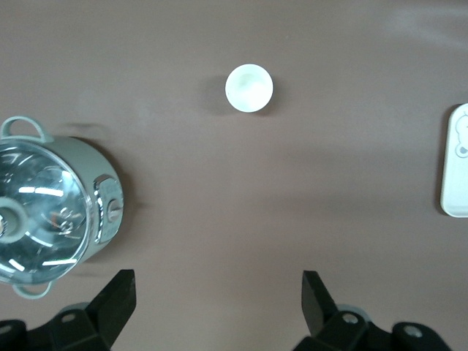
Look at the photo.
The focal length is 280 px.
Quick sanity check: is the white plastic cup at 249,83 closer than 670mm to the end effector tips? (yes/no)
Yes
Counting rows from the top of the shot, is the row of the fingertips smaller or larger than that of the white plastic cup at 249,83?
Larger
